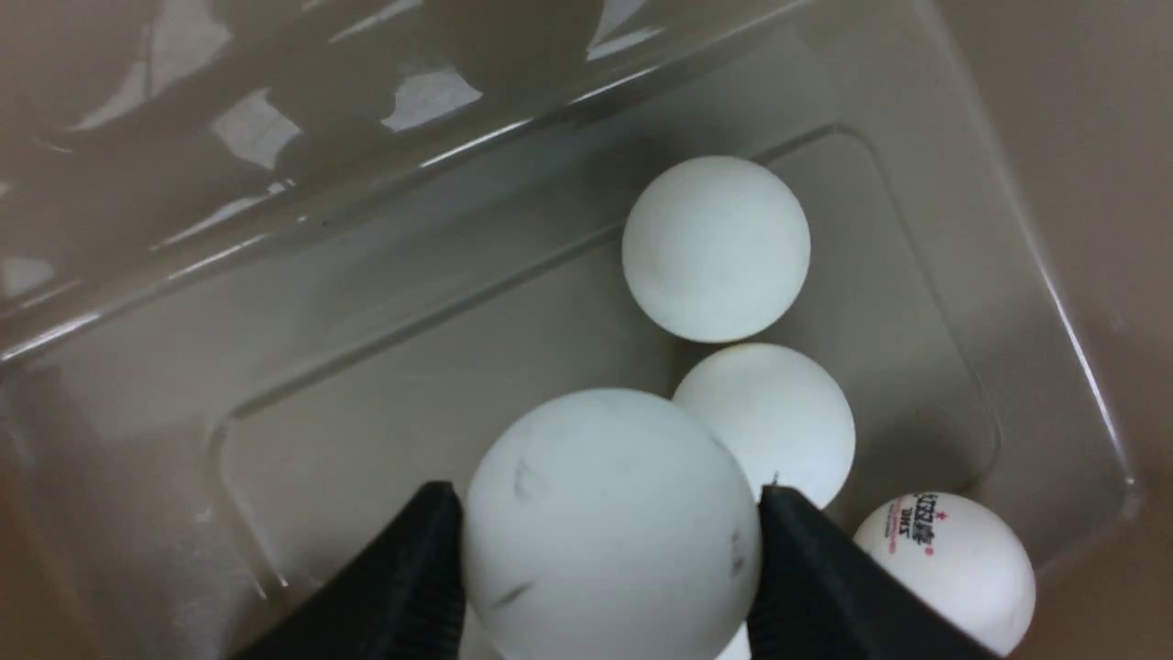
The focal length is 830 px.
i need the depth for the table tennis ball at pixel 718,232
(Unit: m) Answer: Roughly 0.167 m from the viewpoint.
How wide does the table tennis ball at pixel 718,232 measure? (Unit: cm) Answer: 3.9 cm, roughly.
